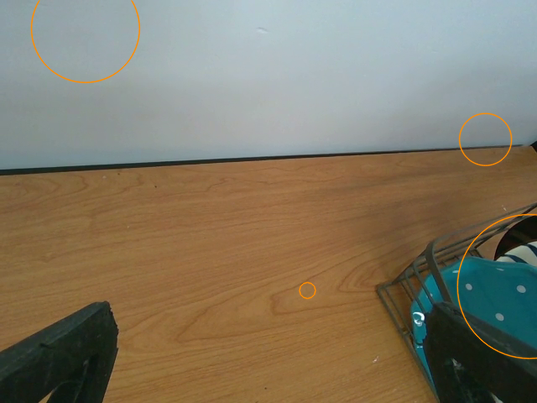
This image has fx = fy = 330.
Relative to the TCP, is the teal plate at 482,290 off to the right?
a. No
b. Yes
b
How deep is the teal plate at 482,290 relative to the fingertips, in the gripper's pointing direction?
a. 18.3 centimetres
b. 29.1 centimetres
a
